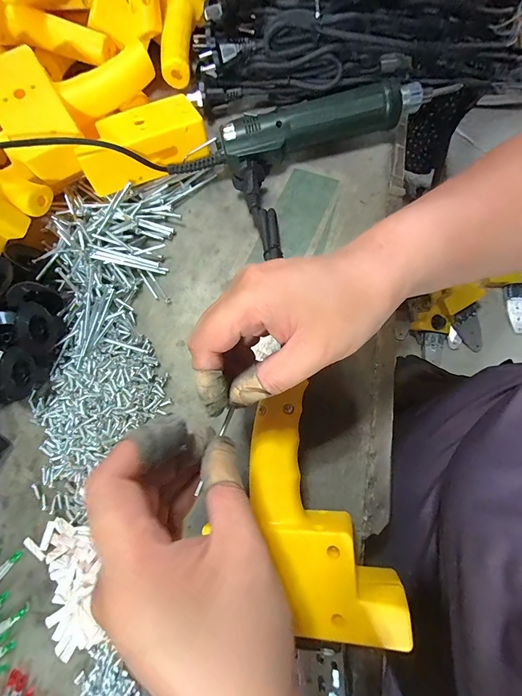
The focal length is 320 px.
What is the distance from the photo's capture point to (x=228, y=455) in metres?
0.168

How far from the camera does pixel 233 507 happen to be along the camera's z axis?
148mm

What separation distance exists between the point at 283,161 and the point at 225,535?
35.4cm

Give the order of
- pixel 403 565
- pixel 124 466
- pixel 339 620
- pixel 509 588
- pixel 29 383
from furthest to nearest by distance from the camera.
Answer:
pixel 29 383 > pixel 403 565 > pixel 339 620 > pixel 509 588 > pixel 124 466

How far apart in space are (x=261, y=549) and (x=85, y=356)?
0.804 feet

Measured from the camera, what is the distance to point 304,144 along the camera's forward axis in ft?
1.098

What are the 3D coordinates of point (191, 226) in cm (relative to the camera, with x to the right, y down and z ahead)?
(-7.4, -13.0, 33.9)

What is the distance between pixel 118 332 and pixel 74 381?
0.059m

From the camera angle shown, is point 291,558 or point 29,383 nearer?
point 291,558

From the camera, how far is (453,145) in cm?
134.3

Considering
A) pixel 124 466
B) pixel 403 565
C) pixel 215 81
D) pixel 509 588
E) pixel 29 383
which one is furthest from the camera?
pixel 215 81

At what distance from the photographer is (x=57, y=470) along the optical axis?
0.914 ft

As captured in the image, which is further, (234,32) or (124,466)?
(234,32)

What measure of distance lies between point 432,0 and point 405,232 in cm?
35.1

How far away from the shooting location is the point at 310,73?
34.4 centimetres

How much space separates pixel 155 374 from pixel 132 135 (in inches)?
9.09

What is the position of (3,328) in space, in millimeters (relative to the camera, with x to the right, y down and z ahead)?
(-243, -18, 301)

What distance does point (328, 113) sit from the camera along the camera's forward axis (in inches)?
12.61

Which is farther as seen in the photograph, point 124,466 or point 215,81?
point 215,81

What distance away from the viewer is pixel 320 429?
0.269 metres

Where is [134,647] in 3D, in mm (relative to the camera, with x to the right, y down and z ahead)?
(-45, 107, 113)

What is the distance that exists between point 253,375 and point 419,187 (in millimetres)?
1438

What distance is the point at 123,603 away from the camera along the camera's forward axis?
0.112 meters
